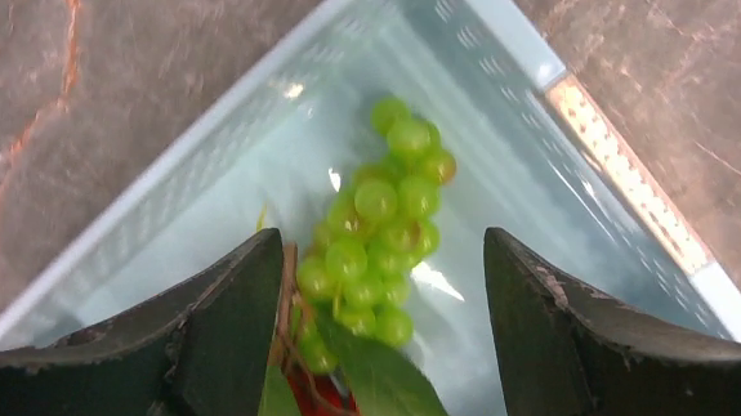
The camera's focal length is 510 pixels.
Measure how far the light blue basket seen at (422, 27) is from the gripper's fingertips.
=> Approximately 0.120 metres
